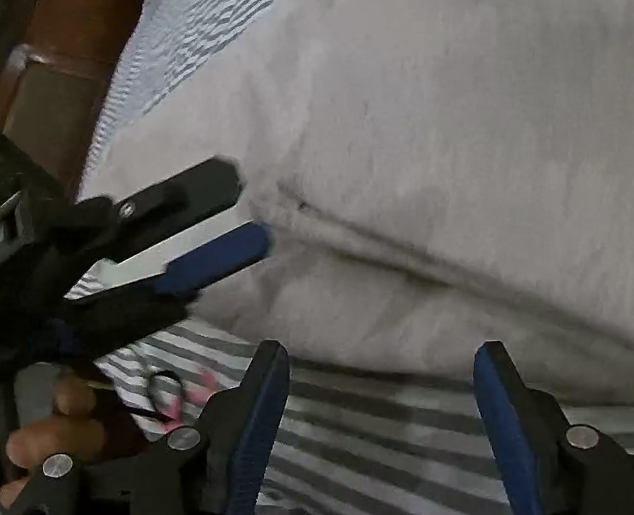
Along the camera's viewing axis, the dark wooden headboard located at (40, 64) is nine hundred eighty-seven millimetres out.
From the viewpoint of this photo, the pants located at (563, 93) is one hundred twenty-four millimetres away.
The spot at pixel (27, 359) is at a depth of one hundred sixty-seven millimetres.
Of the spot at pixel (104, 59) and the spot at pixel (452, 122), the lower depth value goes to the spot at pixel (452, 122).
